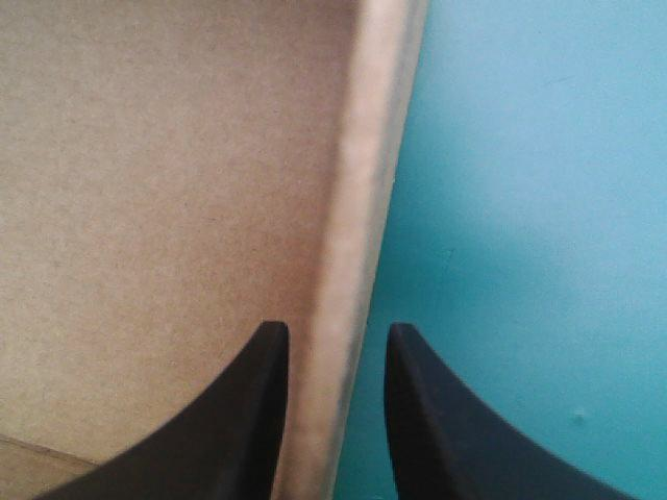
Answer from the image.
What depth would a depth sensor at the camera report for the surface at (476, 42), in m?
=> about 0.15m
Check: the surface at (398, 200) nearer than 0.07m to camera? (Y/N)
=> N
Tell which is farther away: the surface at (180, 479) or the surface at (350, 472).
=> the surface at (350, 472)
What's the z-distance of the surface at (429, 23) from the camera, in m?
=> about 0.15m
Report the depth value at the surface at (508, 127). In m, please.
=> about 0.16m
